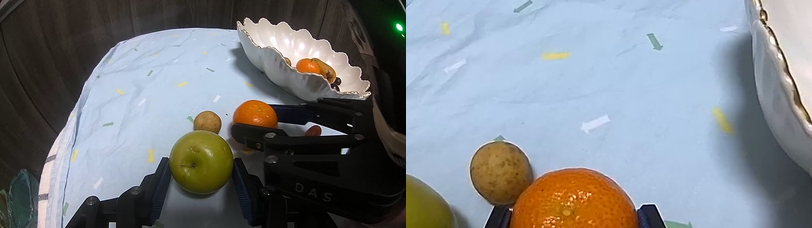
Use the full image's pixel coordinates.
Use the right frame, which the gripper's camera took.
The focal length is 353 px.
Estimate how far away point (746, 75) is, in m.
0.180
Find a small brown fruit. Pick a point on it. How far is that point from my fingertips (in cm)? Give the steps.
Where the fingertips would meet: at (576, 218), depth: about 12.9 cm
Small brown fruit: at (501, 171), depth: about 13.7 cm
Forward = object depth - fingertip depth = 13.7 - 12.9 = 0.8 cm
Right of the fingertips: about -3.0 cm
Down from the fingertips: about -1.7 cm
Distance = sqrt(forward^2 + right^2 + down^2) = sqrt(0.8^2 + (-3.0)^2 + (-1.7)^2) = 3.5 cm
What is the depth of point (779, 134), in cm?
11.6
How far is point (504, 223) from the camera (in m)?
0.109
